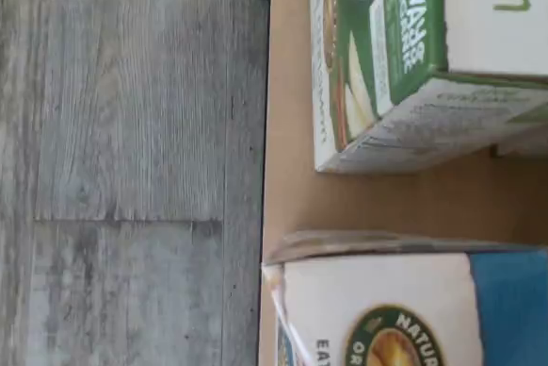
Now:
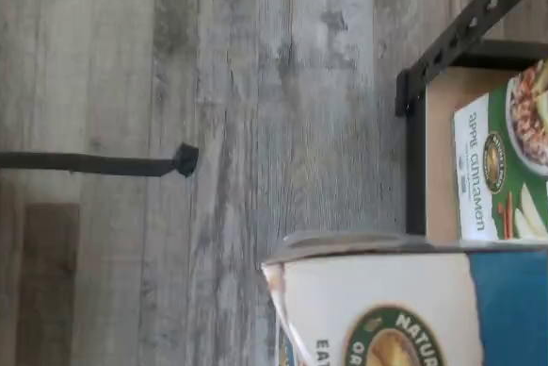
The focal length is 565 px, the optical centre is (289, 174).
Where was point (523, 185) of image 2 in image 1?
[350, 36]
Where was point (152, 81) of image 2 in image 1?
out of view
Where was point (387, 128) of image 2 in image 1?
[245, 17]
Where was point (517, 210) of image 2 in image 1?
[346, 87]
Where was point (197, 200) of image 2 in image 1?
out of view
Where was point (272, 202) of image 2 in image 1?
[66, 121]
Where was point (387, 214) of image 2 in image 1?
[239, 141]
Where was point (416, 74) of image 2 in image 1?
out of view
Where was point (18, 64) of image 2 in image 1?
out of view
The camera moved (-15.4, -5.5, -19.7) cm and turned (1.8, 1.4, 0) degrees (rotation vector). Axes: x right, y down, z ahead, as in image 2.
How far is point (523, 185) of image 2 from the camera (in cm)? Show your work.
Match in image 1: (350, 36)
Lens distortion: small
With the camera's turn undone = (350, 36) rotated by (-1.8, -1.4, 0) degrees = (336, 55)
Disparity in x = 336 − 523 = -187 px
Pixels from centre = 336 − 289 = 47 px
Depth = (focal length × move right − pixels from centre × move ahead) / disparity = (565 × (-15.4) − 47 × (-19.7)) / (-187) = (-8701 − (-925.9)) / (-187) = -7775.1 / (-187) = 41.6 cm
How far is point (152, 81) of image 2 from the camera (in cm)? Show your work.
Match in image 1: out of view, so can't triangulate
Estimated depth ≈ 62.0 cm
